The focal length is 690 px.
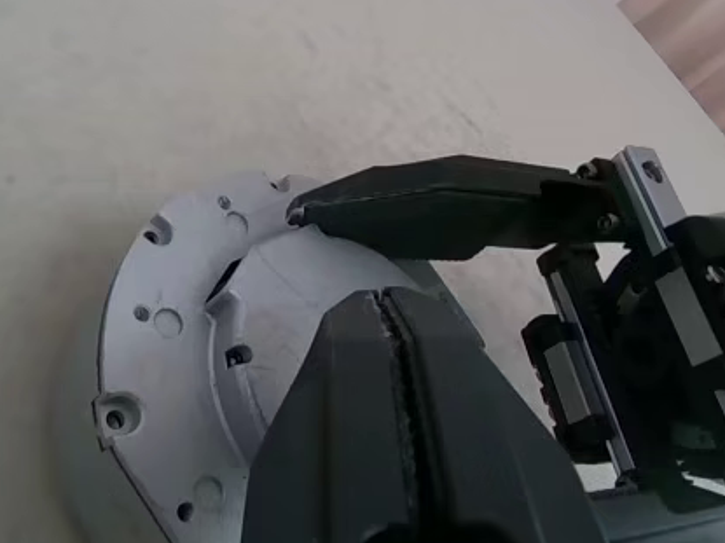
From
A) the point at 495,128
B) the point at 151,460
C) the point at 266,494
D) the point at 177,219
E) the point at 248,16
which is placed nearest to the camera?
the point at 266,494

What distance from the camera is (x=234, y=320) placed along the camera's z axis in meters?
0.118

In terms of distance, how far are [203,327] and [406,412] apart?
5.5cm

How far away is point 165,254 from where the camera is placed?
0.386ft

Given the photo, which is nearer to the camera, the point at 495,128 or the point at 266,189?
the point at 266,189

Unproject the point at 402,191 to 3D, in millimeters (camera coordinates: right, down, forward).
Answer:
(8, -17, 144)

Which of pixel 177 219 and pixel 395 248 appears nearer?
pixel 177 219

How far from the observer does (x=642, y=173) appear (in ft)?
0.486

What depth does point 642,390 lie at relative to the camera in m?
0.152

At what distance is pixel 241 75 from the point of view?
8.03 inches

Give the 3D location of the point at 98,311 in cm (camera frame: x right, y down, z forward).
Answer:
(-5.3, 0.8, 13.3)

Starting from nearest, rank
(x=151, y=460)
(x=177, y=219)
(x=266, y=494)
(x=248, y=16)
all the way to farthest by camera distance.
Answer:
(x=266, y=494) → (x=151, y=460) → (x=177, y=219) → (x=248, y=16)

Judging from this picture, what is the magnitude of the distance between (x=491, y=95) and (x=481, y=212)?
0.169 meters

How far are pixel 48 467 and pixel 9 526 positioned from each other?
11 millimetres

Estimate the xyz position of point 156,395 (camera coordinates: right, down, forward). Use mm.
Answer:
(-31, 19, 102)

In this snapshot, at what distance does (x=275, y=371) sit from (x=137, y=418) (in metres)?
0.026

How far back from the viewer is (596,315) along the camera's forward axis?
16.4cm

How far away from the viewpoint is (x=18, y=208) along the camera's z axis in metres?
0.135

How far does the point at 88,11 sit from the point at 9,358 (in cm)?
10.4

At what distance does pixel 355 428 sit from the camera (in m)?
0.066

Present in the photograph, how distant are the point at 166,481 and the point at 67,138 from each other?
0.301 feet

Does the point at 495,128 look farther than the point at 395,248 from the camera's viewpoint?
Yes

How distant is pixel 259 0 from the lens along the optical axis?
231 mm
